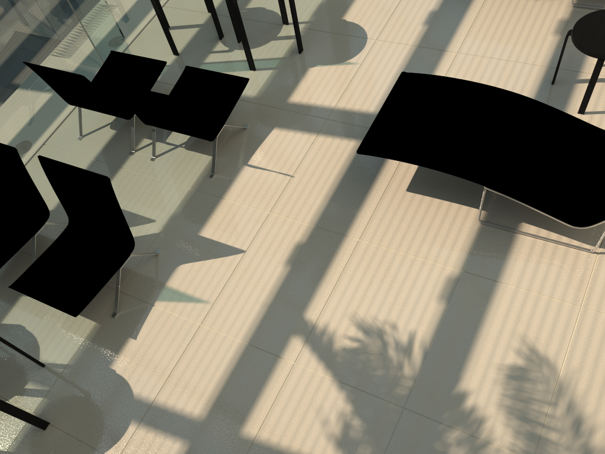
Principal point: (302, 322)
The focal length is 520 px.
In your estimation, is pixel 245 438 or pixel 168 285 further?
pixel 168 285

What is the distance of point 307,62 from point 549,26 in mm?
2274

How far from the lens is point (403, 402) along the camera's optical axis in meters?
3.40

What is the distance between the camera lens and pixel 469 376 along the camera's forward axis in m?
3.41

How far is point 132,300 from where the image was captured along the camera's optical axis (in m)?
4.16

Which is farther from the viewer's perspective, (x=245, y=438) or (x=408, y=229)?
(x=408, y=229)

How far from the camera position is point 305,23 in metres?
5.41

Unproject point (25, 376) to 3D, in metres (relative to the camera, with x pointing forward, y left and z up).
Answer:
(3.99, 2.15, -0.42)

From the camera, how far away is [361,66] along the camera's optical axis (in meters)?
4.96

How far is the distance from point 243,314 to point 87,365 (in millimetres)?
1260

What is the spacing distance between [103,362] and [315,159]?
245 cm

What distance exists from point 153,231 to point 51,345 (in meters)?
1.25

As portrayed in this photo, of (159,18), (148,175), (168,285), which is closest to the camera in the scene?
(168,285)

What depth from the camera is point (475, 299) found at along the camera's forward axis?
3.65 metres

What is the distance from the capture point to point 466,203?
4.04 meters

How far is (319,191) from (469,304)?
5.18 feet

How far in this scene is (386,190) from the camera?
166 inches

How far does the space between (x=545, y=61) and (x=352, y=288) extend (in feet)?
9.28

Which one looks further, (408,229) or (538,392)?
(408,229)

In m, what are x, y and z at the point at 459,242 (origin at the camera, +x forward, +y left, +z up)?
(3.89, -1.19, 0.61)

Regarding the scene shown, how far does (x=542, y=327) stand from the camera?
3.48 meters

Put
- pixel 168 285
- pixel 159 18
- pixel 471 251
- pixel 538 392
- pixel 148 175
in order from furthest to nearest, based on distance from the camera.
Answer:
pixel 159 18 → pixel 148 175 → pixel 168 285 → pixel 471 251 → pixel 538 392

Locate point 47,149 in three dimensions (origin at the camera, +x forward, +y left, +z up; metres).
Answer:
(5.19, 2.57, 1.75)
